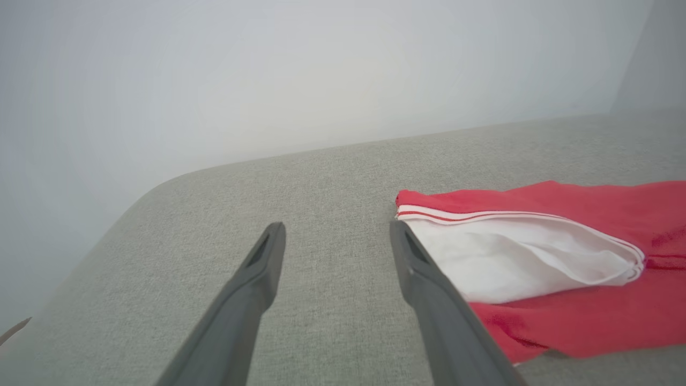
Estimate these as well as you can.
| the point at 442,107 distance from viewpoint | 56.8 cm. |
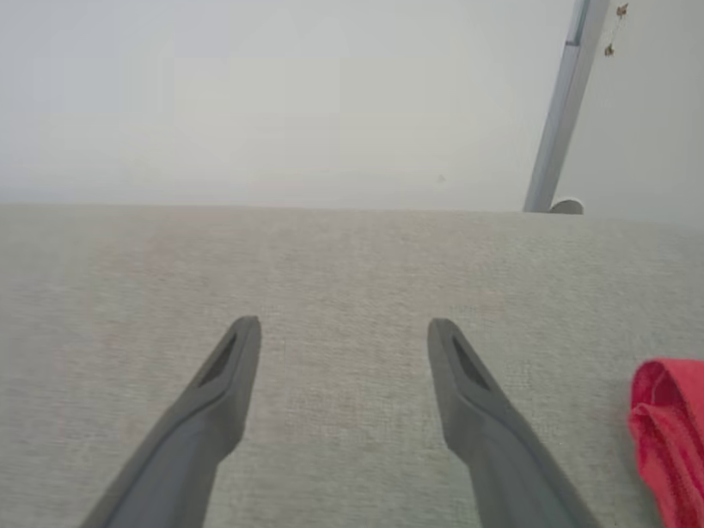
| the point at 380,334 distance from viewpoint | 22.7 cm. |
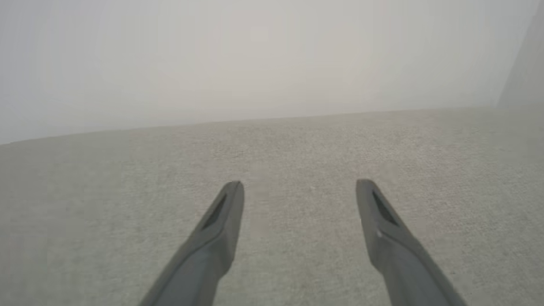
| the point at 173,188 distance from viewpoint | 26.6 cm. |
